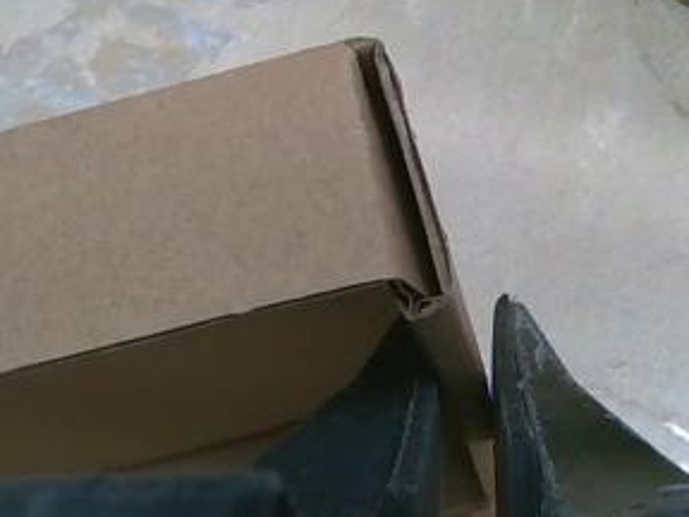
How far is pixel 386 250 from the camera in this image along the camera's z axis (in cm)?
8.8

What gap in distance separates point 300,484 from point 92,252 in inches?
1.21

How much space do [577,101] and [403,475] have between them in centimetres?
18.4

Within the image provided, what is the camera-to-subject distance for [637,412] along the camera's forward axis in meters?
0.219

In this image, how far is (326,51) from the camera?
98 mm

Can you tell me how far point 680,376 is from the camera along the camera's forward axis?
22.0cm

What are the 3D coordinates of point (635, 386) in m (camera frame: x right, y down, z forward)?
(0.070, 0.031, 0.221)

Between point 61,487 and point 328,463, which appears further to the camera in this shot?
point 328,463

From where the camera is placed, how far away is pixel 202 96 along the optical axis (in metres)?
0.098

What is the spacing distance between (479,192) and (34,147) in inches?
6.20

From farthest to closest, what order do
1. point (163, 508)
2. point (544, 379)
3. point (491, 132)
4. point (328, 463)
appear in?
point (491, 132) → point (544, 379) → point (328, 463) → point (163, 508)

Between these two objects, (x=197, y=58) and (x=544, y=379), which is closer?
(x=544, y=379)

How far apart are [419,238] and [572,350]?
140mm

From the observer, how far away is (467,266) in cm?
23.6

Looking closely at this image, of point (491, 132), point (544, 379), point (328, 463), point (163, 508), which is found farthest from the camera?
point (491, 132)

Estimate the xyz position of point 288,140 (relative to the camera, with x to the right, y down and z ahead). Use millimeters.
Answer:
(-5, -12, 93)

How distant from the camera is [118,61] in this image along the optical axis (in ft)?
0.884

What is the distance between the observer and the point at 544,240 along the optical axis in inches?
9.28

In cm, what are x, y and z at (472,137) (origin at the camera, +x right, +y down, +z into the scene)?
(3.4, -3.2, 24.8)

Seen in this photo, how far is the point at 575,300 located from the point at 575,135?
4.6 cm

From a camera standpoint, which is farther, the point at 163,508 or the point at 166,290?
the point at 166,290

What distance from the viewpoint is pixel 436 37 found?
0.259m

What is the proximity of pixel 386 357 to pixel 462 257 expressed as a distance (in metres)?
0.124
